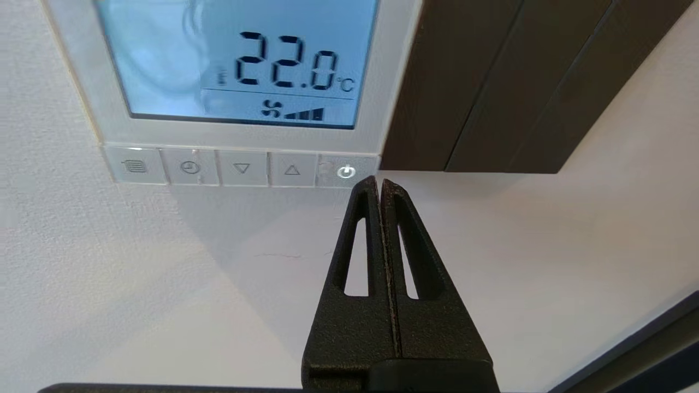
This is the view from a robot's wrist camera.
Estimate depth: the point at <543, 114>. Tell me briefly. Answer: 0.126 metres, roughly.
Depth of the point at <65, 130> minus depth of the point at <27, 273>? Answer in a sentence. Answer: My estimate is -0.043 metres.
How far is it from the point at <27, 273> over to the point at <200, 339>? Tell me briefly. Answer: Around 0.098 metres.
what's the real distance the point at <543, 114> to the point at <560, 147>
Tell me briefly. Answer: Approximately 0.022 metres.
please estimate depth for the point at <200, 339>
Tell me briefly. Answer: 0.222 metres, roughly.
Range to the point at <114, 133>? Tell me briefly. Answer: 0.101 metres.
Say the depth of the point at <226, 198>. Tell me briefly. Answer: Depth: 0.147 metres.
